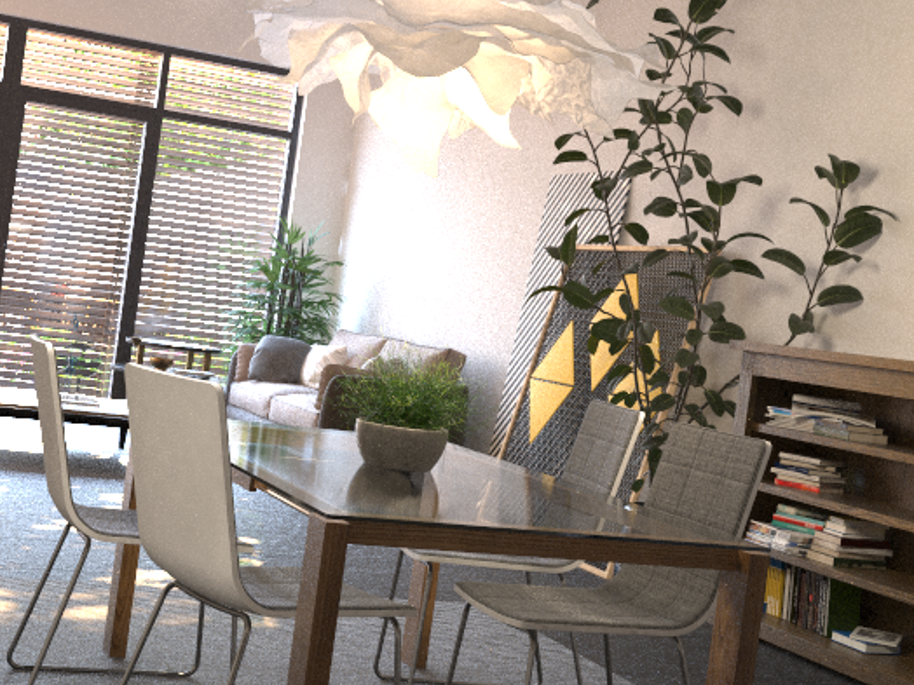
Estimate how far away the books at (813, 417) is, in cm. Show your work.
Endpoints: (767, 416), (857, 415)
True size ≈ 36.5 cm
Size in pixels = √((857 - 767)² + (416 - 415)²) = 90 px
Focal length ≈ 1540 px
Depth = focal length × true size / size in pixels = 1540 × 36.5 / 90 = 624.6 cm
